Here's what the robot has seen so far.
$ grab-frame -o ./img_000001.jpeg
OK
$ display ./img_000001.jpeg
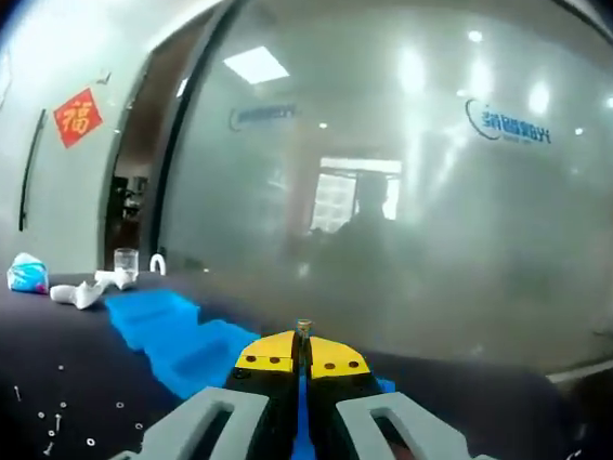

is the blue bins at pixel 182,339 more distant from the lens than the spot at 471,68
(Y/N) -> N
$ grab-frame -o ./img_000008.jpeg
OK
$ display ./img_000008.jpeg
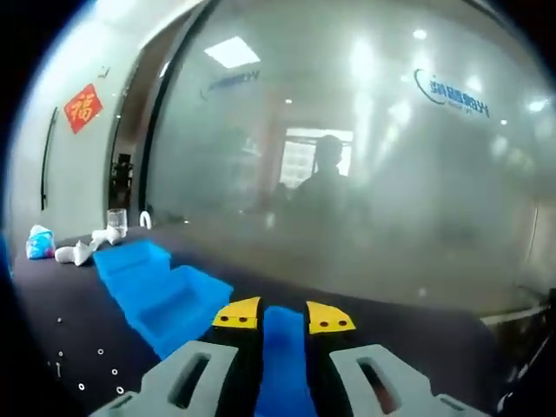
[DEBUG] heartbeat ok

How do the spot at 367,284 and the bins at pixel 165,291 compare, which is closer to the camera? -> Looking at the spot at 367,284 and the bins at pixel 165,291, the camera sits closer to the bins at pixel 165,291.
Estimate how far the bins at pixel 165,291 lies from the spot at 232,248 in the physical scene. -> The spot at 232,248 and the bins at pixel 165,291 are 25.5 centimetres apart.
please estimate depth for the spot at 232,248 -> The distance between the camera and the spot at 232,248 comes out to 48.8 centimetres.
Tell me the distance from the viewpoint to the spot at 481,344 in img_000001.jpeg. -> Relative to the camera, the spot at 481,344 in img_000001.jpeg sits at a depth of 33.5 centimetres.
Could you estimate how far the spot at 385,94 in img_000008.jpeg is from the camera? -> The image puts the spot at 385,94 in img_000008.jpeg at a depth of 30.4 centimetres.
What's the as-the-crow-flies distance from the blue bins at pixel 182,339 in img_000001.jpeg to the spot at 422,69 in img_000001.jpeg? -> Taking depth into account, the blue bins at pixel 182,339 in img_000001.jpeg and the spot at 422,69 in img_000001.jpeg are 72.4 centimetres apart.
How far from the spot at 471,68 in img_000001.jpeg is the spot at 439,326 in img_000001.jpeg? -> The estimated distance from the spot at 471,68 in img_000001.jpeg to the spot at 439,326 in img_000001.jpeg is 60.1 centimetres.
